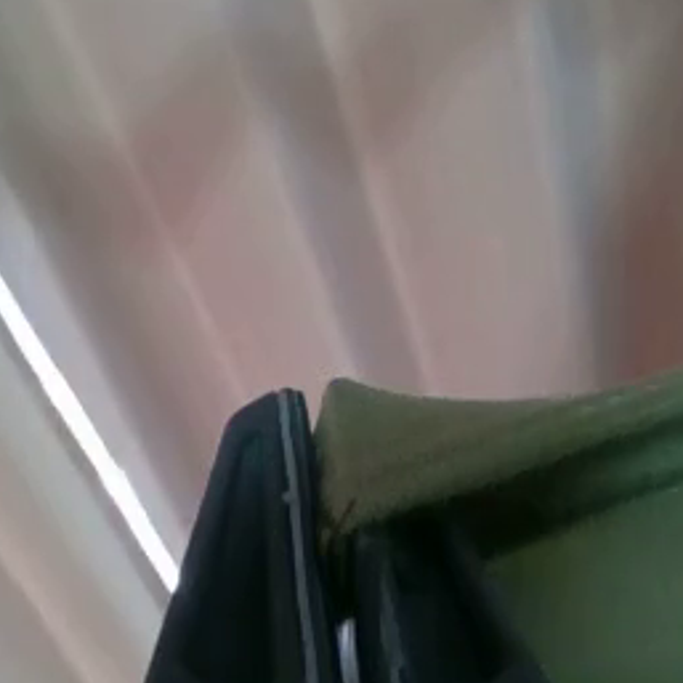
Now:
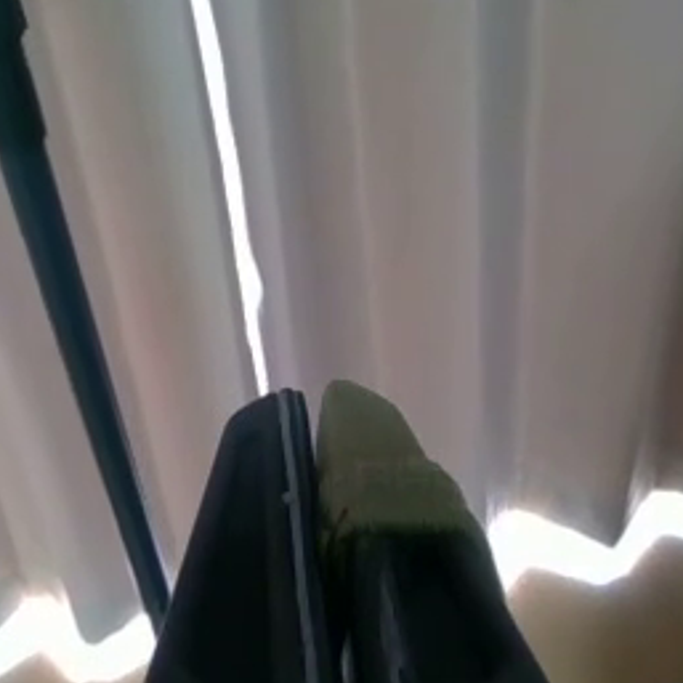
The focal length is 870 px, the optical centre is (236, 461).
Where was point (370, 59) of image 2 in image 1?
[234, 360]
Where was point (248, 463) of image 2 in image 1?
on the gripper
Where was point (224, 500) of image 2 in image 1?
on the gripper
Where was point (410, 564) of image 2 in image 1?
on the gripper
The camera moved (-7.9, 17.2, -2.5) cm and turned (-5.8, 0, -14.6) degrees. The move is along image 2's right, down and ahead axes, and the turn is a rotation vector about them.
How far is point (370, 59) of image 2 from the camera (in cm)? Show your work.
In image 1: (234, 360)
Lens distortion: small
Corrected for the turn = (234, 360) rotated by (5.8, 0, 14.6) degrees = (271, 273)
Parallax in y = 273 - 59 = 214 px
Pixels from centre = 273 - 461 = -188 px
Depth = (focal length × move down - pixels from centre × move ahead) / parallax = (870 × 17.2 - (-188) × (-2.5)) / 214 = (14964 - 470) / 214 = 14494 / 214 = 67.7 cm
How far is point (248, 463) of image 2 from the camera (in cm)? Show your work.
In image 1: it moves with the camera, so can't triangulate
Depth by eye ≈ 12.5 cm
